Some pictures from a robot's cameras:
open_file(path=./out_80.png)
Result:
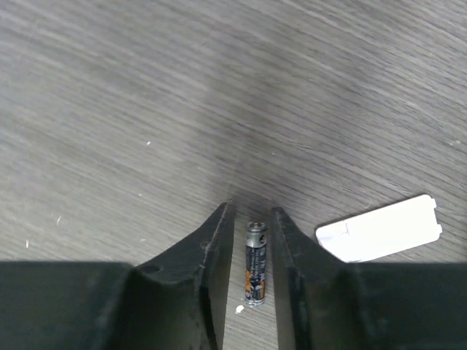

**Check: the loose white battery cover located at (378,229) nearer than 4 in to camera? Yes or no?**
no

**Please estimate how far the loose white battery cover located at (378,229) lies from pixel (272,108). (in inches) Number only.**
3.0

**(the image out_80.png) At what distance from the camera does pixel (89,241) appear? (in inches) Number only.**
6.5

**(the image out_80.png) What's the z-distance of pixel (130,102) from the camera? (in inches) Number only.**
5.8

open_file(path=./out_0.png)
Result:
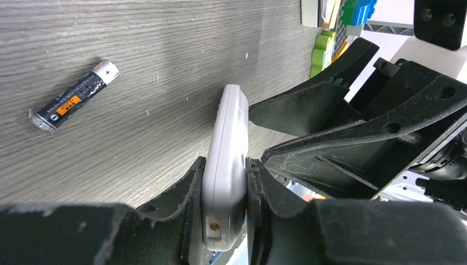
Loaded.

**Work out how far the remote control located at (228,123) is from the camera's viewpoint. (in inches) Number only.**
5.6

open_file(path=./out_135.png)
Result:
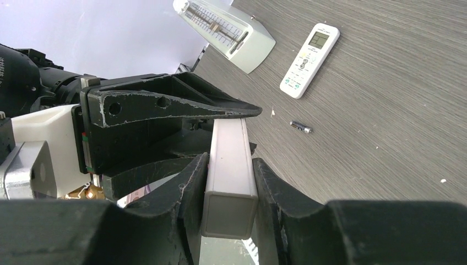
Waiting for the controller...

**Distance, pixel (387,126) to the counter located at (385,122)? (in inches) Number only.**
0.3

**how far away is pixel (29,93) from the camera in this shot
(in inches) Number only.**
6.9

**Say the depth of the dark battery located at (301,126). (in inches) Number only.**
16.5

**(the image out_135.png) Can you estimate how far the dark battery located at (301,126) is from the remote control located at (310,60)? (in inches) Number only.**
4.6

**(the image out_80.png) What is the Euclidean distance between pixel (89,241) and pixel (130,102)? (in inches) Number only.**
2.9

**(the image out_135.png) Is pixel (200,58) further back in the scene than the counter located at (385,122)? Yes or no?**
yes

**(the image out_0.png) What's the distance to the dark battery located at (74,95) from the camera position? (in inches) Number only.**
4.1

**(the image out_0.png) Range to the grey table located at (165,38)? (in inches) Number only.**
5.6

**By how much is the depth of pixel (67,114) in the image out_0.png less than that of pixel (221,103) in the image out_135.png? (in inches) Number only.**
3.7

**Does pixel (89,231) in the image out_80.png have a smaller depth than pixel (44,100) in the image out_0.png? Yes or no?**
no

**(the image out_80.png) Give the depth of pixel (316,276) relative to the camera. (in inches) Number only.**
2.6

